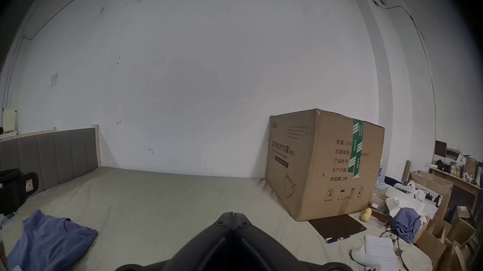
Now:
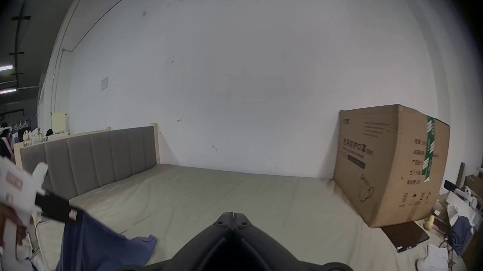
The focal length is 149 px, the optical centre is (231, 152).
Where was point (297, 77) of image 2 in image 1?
[231, 84]
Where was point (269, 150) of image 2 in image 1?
[201, 152]
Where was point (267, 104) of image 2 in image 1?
[200, 108]
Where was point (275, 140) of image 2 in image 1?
[207, 143]
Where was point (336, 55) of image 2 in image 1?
[273, 65]
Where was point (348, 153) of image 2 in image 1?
[275, 154]
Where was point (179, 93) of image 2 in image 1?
[121, 95]
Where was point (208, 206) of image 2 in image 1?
[140, 204]
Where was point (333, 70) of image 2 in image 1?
[267, 78]
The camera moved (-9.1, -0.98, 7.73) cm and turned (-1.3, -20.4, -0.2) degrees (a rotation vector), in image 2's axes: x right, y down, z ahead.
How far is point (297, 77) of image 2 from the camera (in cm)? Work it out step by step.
Same point in image 1: (231, 84)
Lens distortion: too large to triangulate
Estimated depth ≈ 89.5 cm
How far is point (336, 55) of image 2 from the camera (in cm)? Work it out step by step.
Same point in image 1: (273, 65)
Lens distortion: too large to triangulate
Estimated depth ≈ 76.3 cm
